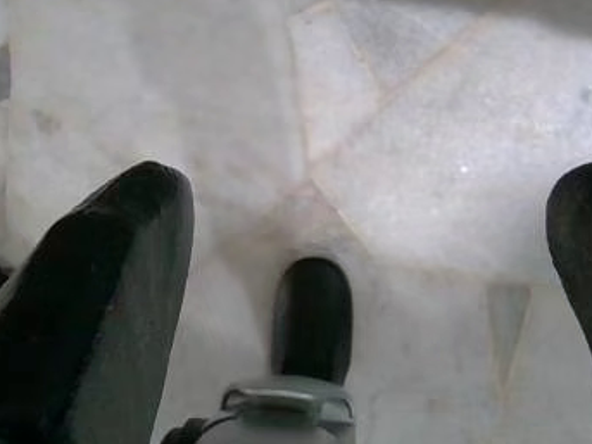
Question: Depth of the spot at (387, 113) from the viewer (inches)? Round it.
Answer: roughly 25 in

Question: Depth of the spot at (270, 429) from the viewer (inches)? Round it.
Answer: roughly 12 in

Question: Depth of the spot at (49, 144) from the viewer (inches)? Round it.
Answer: roughly 26 in

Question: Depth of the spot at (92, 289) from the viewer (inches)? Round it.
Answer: roughly 3 in

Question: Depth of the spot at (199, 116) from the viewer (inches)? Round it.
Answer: roughly 26 in

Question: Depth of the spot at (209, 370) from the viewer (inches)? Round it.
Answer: roughly 26 in

